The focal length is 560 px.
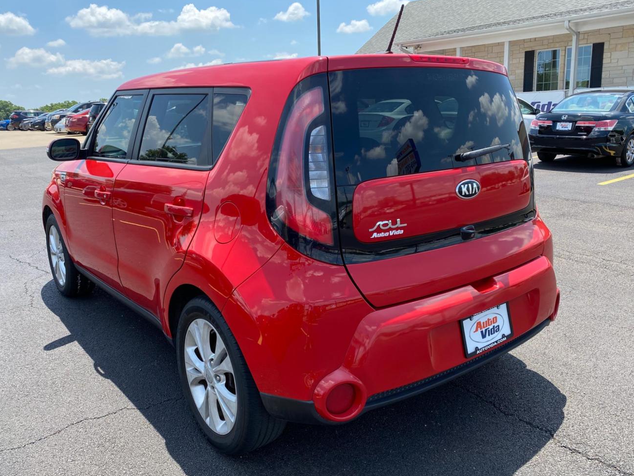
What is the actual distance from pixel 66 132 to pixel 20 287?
2630 cm

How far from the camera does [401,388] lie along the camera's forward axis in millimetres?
2321

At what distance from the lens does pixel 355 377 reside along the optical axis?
220 cm

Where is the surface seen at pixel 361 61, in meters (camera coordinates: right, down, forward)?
(0.19, -0.74, 2.34)

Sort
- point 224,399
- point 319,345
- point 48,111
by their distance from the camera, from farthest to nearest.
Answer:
point 48,111 > point 224,399 > point 319,345

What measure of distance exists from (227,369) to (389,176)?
112 centimetres

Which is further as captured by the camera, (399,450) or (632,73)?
(632,73)

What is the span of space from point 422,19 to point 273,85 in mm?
25641

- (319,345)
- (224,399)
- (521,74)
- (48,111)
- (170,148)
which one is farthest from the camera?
(48,111)

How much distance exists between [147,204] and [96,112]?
24.2m

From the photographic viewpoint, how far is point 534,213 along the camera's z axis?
119 inches

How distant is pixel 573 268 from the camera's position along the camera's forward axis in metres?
5.08

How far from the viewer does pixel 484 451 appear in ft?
8.52

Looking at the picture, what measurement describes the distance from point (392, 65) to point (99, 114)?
2624 millimetres

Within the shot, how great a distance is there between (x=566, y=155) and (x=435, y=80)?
37.7ft

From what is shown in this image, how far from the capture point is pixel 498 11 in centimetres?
2278

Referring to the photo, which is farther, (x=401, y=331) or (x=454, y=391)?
(x=454, y=391)

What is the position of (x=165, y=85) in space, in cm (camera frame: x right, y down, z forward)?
(-88, -89, 330)

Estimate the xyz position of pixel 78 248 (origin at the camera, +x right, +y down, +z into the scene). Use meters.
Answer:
(-1.77, 0.08, 4.22)

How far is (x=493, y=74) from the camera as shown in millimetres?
2868

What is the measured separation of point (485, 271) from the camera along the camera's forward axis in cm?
257

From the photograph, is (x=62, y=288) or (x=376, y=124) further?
(x=62, y=288)

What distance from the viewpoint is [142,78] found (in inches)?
144
